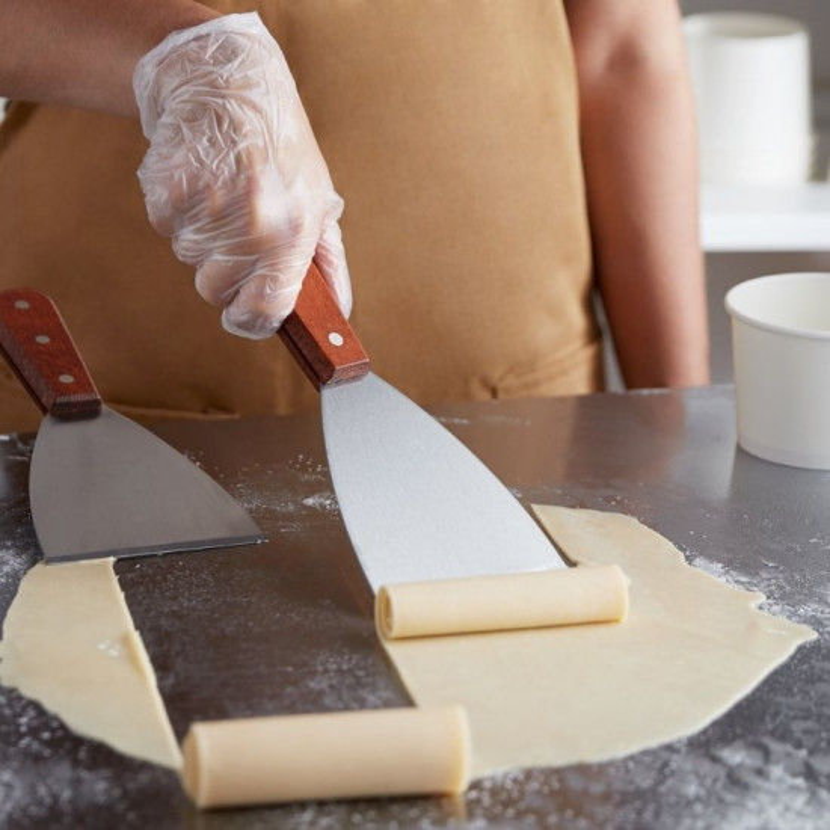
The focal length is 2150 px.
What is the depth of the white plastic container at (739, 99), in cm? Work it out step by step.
Edge pixels: (747, 12), (747, 186)
Physical span ≈ 14.4 cm
Apparent span = 186 − 12 = 174 px
Distance = focal length × physical span ÷ apparent span = 2150 × 14.4 ÷ 174 = 177.9 cm
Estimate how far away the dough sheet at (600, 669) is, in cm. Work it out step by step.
Edge pixels: (473, 774), (711, 574)
Physical span ≈ 13.4 cm
Apparent span = √((711 − 473)² + (774 − 574)²) = 311 px
Distance = focal length × physical span ÷ apparent span = 2150 × 13.4 ÷ 311 = 92.6 cm
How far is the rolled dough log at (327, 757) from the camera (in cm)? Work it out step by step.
Edge pixels: (182, 766), (470, 748)
Physical span ≈ 11.3 cm
Apparent span = √((470 − 182)² + (766 − 748)²) = 289 px
Distance = focal length × physical span ÷ apparent span = 2150 × 11.3 ÷ 289 = 84.1 cm
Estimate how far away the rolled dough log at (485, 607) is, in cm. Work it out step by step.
Edge pixels: (373, 612), (628, 591)
Physical span ≈ 11.3 cm
Apparent span = √((628 − 373)² + (612 − 591)²) = 256 px
Distance = focal length × physical span ÷ apparent span = 2150 × 11.3 ÷ 256 = 94.9 cm
